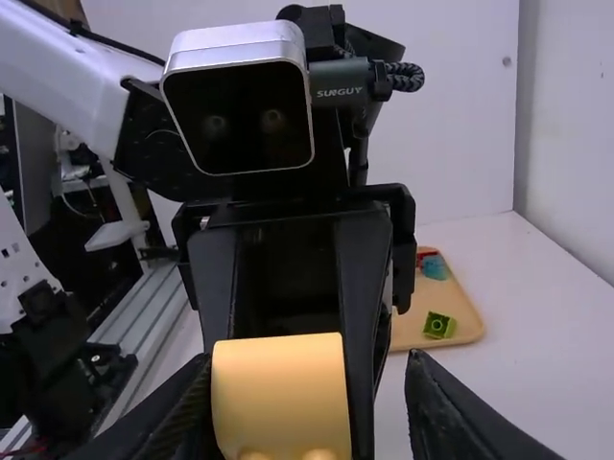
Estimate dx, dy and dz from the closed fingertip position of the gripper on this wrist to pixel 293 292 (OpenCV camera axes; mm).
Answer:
(-7, -10, 64)

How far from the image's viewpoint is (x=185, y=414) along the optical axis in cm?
7.3

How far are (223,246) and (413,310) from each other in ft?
1.584

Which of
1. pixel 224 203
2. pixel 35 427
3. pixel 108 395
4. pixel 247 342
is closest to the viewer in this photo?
pixel 247 342

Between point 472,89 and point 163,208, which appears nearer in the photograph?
point 472,89

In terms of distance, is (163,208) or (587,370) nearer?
(587,370)

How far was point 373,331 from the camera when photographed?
109mm

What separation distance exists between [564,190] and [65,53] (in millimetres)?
738

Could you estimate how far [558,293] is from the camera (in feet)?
1.786

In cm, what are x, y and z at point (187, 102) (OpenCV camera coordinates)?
(-3.6, -4.0, 11.2)

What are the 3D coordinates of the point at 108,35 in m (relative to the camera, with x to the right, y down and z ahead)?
(-0.370, -0.369, 0.691)

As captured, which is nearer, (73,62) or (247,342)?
(247,342)

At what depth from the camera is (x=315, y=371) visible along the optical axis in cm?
8.5

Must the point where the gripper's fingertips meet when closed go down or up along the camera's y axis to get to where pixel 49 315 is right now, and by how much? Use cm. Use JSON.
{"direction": "down", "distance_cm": 4.5}

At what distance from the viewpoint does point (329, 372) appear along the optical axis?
0.280 ft

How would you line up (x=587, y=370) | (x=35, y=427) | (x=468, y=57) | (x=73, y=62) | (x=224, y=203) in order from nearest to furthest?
(x=224, y=203) < (x=73, y=62) < (x=35, y=427) < (x=587, y=370) < (x=468, y=57)

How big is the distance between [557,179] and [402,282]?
0.658m

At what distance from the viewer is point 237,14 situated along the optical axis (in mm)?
677

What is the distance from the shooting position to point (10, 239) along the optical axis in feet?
1.095

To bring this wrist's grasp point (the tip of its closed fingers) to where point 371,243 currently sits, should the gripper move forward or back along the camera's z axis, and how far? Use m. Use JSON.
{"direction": "forward", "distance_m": 0.034}

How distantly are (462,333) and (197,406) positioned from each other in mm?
490

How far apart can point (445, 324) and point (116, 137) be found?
446 millimetres

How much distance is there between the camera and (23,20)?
0.210 meters

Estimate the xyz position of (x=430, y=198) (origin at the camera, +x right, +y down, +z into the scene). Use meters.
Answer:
(0.265, -0.077, 0.816)

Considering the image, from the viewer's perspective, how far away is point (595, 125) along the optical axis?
558 millimetres

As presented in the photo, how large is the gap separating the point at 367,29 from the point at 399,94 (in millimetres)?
132

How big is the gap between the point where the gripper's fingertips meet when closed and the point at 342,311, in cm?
2.4
